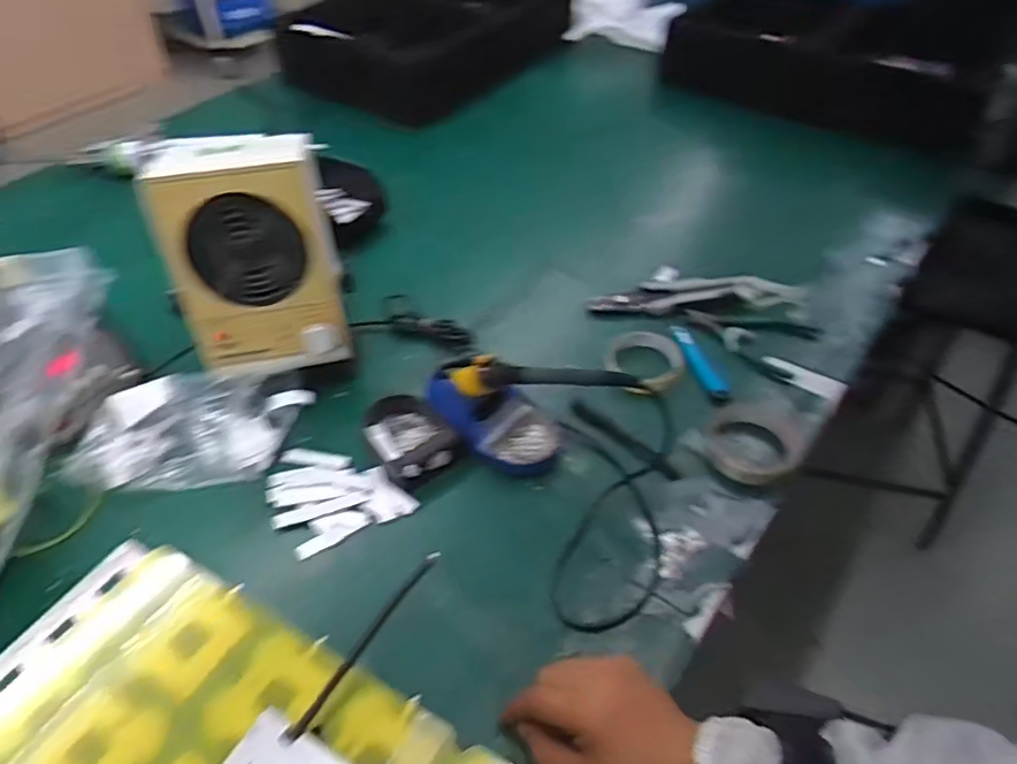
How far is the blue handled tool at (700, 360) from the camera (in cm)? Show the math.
Edges: (670, 326), (726, 402)
Physical size across the line of sight ~ 10.9 cm
Size in the image = sqrt((726 - 670)**2 + (402 - 326)**2) = 94 px
Focal length ~ 650 px
Distance from the camera = focal length * physical size / size in the image = 650 * 10.9 / 94 = 75.4 cm
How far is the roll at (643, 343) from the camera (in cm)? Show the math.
Edges: (603, 362), (685, 362)
Physical size across the line of sight ~ 9.5 cm
Size in the image = 685 - 603 = 82 px
Distance from the camera = focal length * physical size / size in the image = 650 * 9.5 / 82 = 75.3 cm
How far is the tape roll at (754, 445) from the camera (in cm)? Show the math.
Edges: (703, 445), (806, 445)
Physical size across the line of sight ~ 10.7 cm
Size in the image = 806 - 703 = 103 px
Distance from the camera = focal length * physical size / size in the image = 650 * 10.7 / 103 = 67.5 cm
